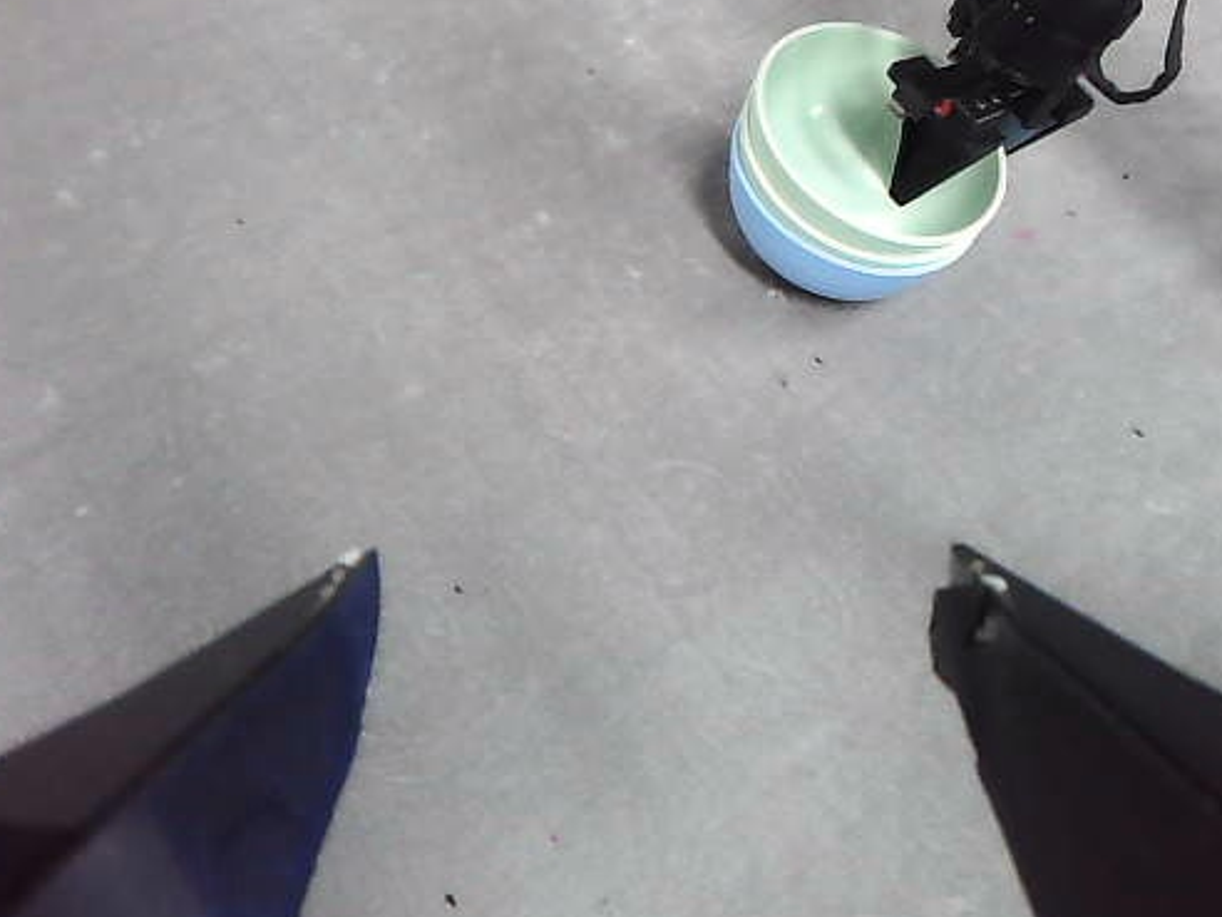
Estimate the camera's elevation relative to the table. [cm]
46.4 centimeters
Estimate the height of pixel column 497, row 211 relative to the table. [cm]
0.0 centimeters
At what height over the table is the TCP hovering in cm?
34.2 centimeters
